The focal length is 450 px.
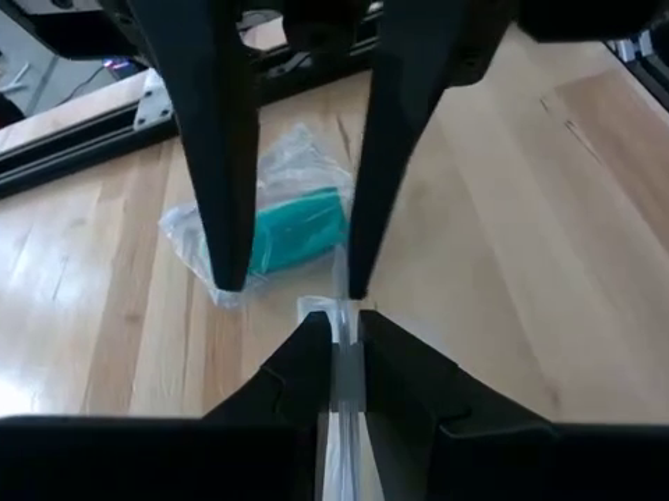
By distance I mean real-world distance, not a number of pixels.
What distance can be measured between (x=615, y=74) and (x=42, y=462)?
43.5cm

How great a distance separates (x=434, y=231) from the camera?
12.77 inches

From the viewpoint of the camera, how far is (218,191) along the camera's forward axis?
10.2cm

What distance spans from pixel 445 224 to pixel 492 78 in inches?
6.37

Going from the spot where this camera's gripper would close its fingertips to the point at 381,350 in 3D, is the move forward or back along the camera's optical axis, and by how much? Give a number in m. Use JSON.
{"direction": "back", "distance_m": 0.028}

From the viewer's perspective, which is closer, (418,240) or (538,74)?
(418,240)

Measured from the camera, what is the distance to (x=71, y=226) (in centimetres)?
45.5

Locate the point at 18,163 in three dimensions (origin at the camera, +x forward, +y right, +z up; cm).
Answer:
(55.4, -41.2, 11.4)

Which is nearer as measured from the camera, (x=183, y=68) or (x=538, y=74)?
(x=183, y=68)

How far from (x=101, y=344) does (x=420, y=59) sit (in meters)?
0.35

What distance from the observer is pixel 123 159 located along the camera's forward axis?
1.641 feet

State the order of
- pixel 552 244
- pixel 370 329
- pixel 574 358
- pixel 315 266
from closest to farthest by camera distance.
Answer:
pixel 370 329 < pixel 574 358 < pixel 552 244 < pixel 315 266

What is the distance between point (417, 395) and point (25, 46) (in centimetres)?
404.1

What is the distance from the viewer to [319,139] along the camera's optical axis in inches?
16.52

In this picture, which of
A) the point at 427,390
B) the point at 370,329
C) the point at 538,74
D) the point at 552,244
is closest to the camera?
the point at 427,390

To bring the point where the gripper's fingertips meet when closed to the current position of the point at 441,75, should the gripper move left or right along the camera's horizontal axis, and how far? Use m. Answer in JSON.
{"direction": "right", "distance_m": 0.021}

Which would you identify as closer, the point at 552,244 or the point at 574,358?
the point at 574,358

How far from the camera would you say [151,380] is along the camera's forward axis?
1.035ft

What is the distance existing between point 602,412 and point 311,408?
0.23 meters

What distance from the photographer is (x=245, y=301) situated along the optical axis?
0.34 m

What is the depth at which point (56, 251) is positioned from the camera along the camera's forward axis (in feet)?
1.43

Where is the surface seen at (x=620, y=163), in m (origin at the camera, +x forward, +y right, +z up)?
(0.315, 0.190, 0.058)

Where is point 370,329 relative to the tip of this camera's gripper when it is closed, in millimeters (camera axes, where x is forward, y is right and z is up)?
(-17, 6, 4)

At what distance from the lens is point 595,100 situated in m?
0.35

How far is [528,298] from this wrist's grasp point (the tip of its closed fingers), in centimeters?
20.3

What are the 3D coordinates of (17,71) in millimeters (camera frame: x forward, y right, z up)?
(2839, -2123, 1202)
